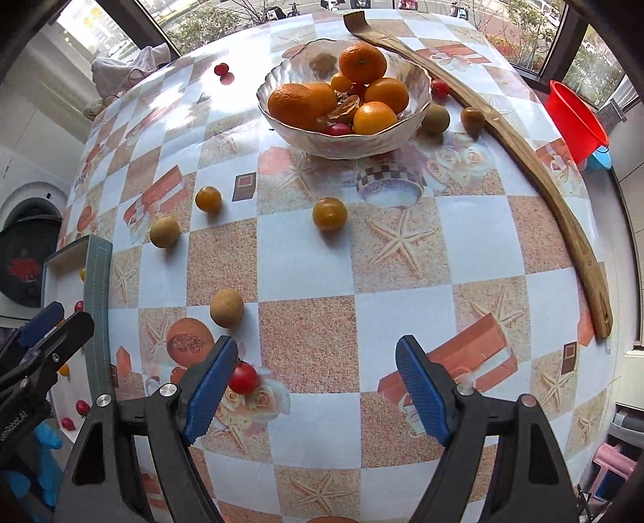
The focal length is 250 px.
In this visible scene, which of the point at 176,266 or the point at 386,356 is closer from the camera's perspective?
the point at 386,356

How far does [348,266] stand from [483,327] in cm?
10.2

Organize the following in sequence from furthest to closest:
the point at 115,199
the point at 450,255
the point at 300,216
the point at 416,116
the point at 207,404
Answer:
1. the point at 115,199
2. the point at 300,216
3. the point at 450,255
4. the point at 416,116
5. the point at 207,404

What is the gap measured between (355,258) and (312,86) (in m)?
0.140

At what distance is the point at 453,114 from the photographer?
163 mm

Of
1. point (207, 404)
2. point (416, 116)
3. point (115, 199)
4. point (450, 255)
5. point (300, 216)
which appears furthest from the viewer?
point (115, 199)

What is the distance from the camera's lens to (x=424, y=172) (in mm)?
160

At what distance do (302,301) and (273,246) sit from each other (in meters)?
0.044

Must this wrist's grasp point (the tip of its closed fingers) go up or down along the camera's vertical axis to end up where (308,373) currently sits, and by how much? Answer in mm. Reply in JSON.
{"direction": "down", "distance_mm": 28}

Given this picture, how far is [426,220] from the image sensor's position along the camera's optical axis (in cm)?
15.5

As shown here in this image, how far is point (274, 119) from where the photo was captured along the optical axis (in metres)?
0.129

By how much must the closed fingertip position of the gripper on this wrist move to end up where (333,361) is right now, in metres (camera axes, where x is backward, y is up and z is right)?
(-0.023, -0.019, 0.010)

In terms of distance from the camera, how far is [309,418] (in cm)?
14.8

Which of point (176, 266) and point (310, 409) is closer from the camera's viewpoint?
point (310, 409)

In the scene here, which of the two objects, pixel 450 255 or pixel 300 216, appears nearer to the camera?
pixel 450 255

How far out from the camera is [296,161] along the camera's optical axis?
0.182m

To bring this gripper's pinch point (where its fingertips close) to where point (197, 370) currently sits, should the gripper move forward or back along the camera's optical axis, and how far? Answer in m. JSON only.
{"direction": "back", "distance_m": 0.047}

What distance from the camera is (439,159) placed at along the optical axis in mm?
160

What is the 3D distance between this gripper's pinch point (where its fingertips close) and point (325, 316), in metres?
0.031

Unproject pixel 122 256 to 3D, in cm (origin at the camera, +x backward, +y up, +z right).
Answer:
(-20.8, 2.0, -20.8)

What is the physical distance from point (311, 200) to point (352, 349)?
0.106 m

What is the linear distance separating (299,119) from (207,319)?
0.157 metres

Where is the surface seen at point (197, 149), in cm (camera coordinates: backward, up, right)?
(-20.8, 12.8, -12.1)

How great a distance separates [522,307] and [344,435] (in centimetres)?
15.5

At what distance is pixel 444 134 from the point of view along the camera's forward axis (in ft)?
0.532

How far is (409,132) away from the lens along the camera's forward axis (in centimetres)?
13.4

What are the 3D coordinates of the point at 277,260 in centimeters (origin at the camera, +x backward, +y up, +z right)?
(-17.0, 1.0, -2.6)
